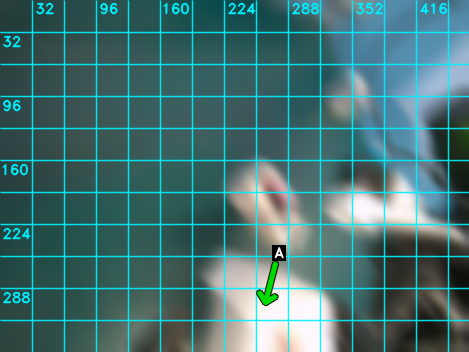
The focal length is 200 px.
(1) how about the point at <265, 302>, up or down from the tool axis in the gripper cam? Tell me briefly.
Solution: The answer is down.
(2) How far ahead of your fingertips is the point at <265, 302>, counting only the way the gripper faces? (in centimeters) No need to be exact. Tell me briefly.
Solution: I'd say 4 cm.
